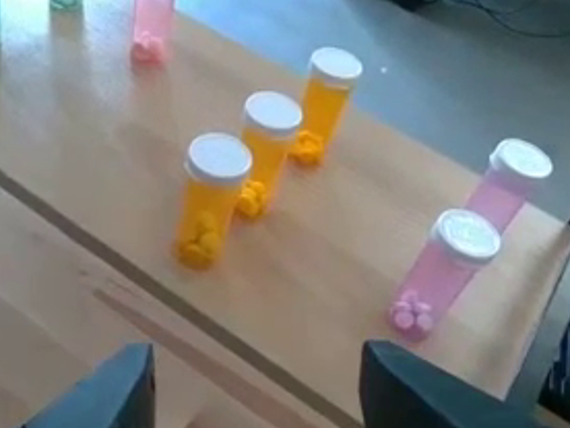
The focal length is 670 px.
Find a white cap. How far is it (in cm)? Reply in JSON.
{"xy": [217, 162], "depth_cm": 27.1}
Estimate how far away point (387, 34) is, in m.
2.467
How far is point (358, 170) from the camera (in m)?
0.382
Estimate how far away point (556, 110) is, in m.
2.332
